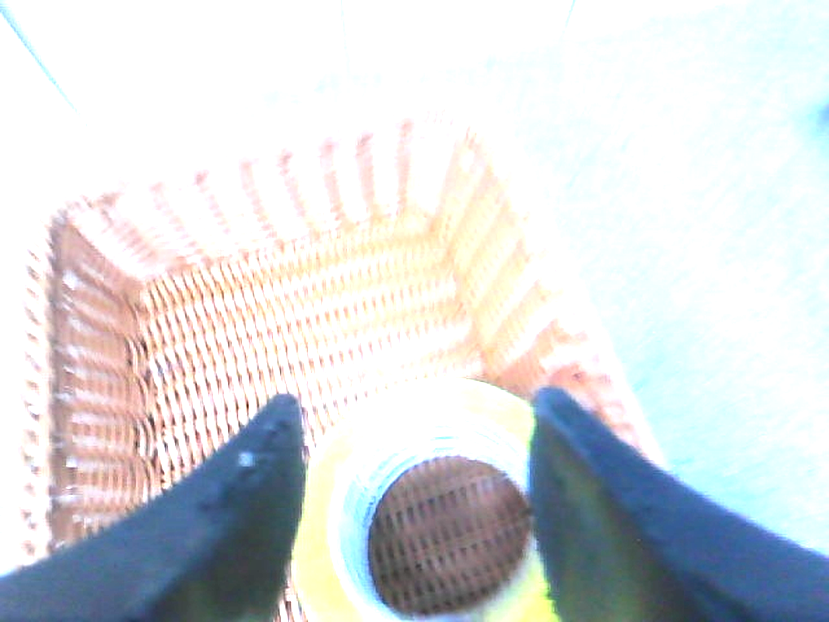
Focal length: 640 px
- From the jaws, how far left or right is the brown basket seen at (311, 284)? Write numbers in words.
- five centimetres to the left
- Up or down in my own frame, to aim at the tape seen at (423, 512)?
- down
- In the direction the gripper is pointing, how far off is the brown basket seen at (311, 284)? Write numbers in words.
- twenty-three centimetres
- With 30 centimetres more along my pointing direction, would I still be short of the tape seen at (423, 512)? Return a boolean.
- false
